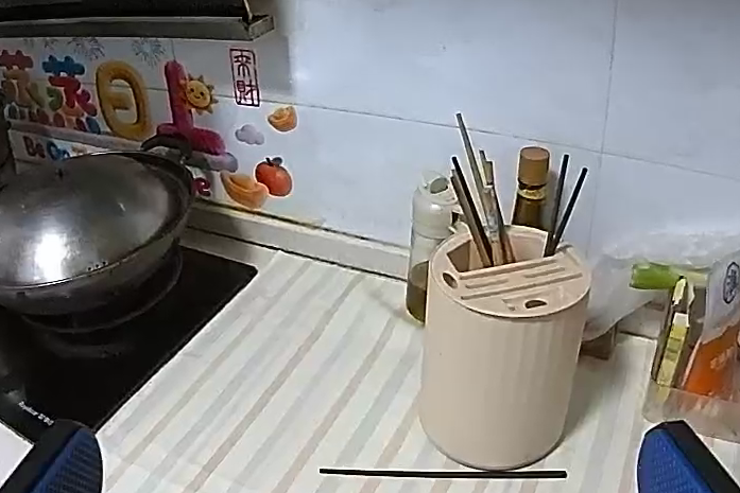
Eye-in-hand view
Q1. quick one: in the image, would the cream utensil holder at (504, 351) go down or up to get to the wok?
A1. Up

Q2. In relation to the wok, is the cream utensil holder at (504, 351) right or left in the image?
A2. Right

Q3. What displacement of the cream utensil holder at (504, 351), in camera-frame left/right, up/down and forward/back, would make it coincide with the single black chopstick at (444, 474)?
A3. Left: 3.7 cm, down: 14.1 cm, forward: 8.7 cm

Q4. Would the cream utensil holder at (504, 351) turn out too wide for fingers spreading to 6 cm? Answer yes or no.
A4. Yes

